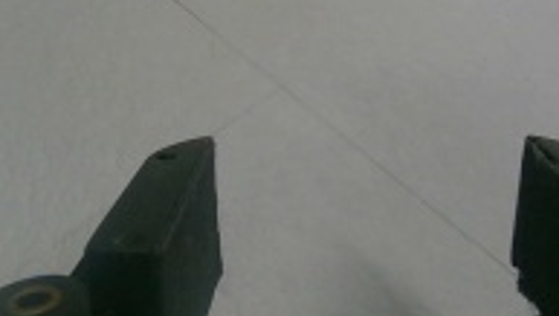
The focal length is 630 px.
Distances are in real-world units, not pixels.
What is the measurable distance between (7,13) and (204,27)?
0.196ft

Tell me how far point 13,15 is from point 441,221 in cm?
13.9

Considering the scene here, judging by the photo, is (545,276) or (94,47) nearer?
(545,276)

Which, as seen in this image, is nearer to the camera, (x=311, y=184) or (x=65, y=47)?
(x=311, y=184)

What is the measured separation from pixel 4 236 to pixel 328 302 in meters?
0.076

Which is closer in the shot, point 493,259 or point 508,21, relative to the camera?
point 493,259

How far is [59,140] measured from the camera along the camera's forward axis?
6.47 inches

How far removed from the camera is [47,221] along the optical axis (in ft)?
0.494

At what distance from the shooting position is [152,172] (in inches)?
3.56

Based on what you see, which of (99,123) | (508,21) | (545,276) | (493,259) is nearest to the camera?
(545,276)

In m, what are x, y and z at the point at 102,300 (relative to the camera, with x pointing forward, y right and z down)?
(0.073, -0.020, 0.016)

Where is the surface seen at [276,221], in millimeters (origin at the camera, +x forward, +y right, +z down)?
(149, 0, 15)

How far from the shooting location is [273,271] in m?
0.142

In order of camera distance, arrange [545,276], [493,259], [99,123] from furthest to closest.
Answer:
[99,123] > [493,259] > [545,276]

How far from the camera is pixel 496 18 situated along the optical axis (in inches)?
7.40

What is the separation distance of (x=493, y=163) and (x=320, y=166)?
44mm

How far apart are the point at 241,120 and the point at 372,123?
34 millimetres

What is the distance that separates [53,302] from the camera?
0.228 feet

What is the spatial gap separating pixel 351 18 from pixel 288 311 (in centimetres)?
9.4

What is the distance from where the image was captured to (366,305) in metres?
0.137

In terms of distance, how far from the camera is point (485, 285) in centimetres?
13.9

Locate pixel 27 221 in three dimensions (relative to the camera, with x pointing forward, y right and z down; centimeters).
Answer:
(15.1, -5.9, 1.5)

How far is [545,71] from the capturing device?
17.5cm
